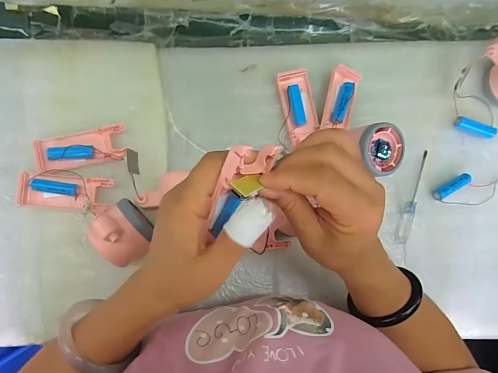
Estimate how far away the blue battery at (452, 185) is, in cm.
40.5
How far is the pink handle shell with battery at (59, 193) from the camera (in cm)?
37.1
